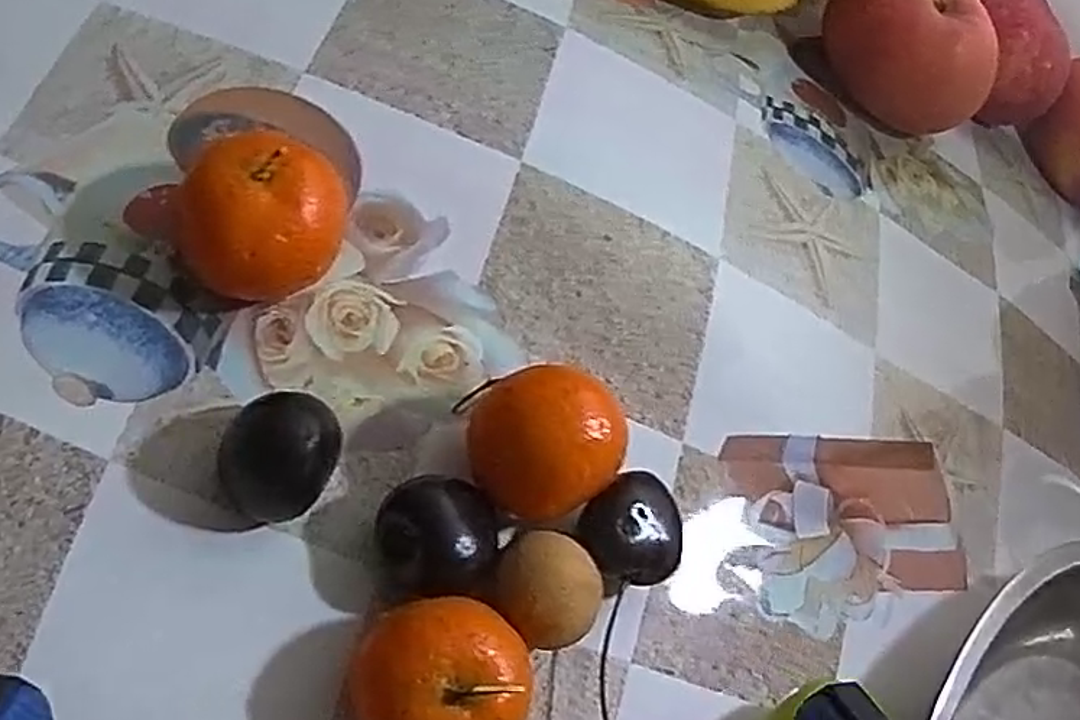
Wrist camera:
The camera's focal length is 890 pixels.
From the camera's angle, does the firm orange at x=547, y=425 head right if it's pushed at the tangerine at x=258, y=203?
a. yes b. no
Answer: b
Which would be the incorrect pick if the instruction was 'take the one on the left in this view', the tangerine at x=258, y=203 or the firm orange at x=547, y=425?
a. the tangerine b. the firm orange
Answer: b
